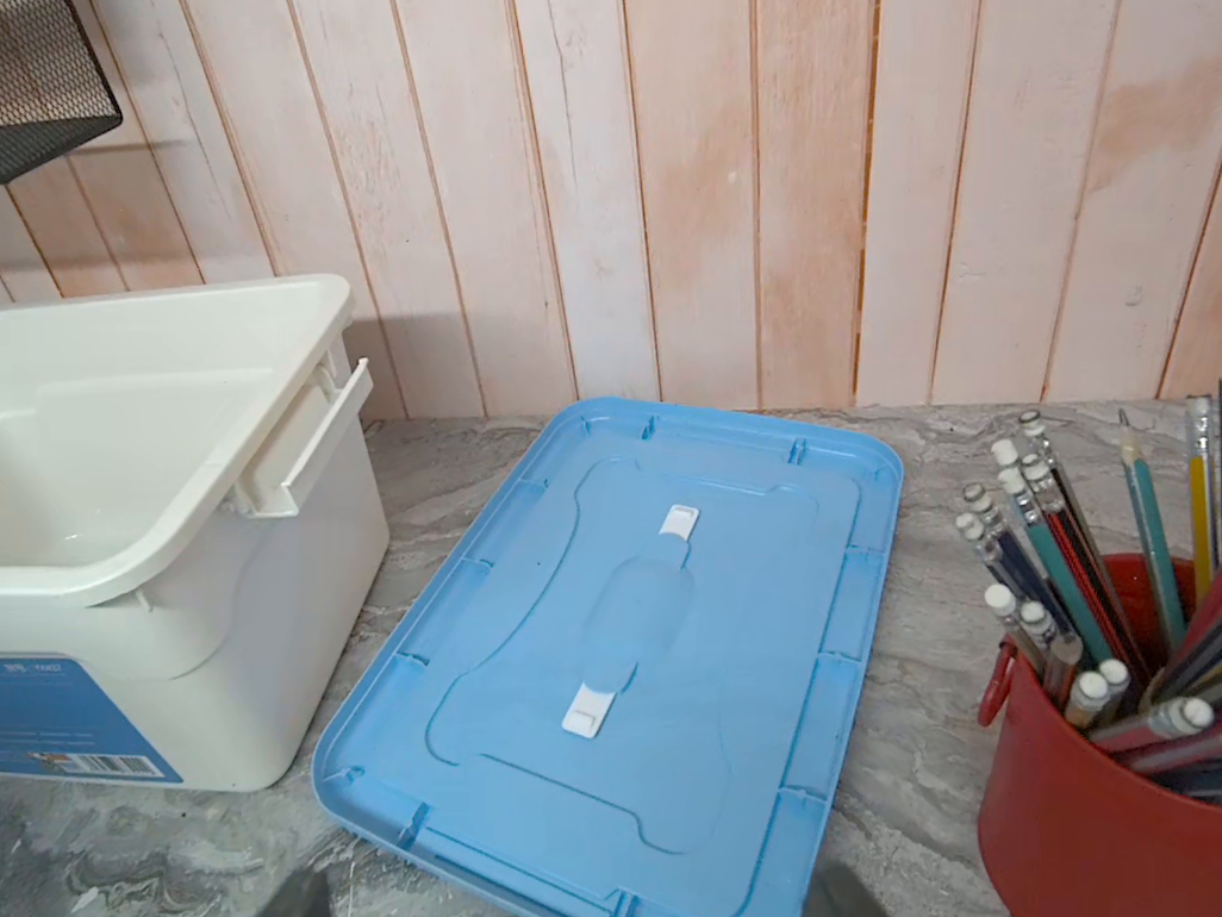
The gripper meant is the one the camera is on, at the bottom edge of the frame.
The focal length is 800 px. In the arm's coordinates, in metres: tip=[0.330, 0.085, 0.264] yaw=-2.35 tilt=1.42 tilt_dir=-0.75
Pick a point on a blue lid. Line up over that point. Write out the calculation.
Blue lid: at (616, 644)
Spot straight below the gripper: below the picture
Error right in the picture ≈ -0.013 m
Error up in the picture ≈ 0.252 m
Picture right, in the arm's axes = (cos(yaw), sin(yaw)) = (cos(-2.35), sin(-2.35)) = (-0.703, -0.711)
Picture up, in the arm's axes = (-sin(yaw), cos(yaw)) = (0.711, -0.703)
Move = error right × picture right + error up × picture up = -0.013 × (-0.703, -0.711) + 0.252 × (0.711, -0.703) = (0.188, -0.168) m
New position = tip + move = (0.330, 0.085) + (0.188, -0.168) = (0.518, -0.083) m
Length of the move = √(0.188² + (-0.168)²) = 0.252 m
Already lined up (within 0.02 m)? 0.252 ≥ 0.02, so no
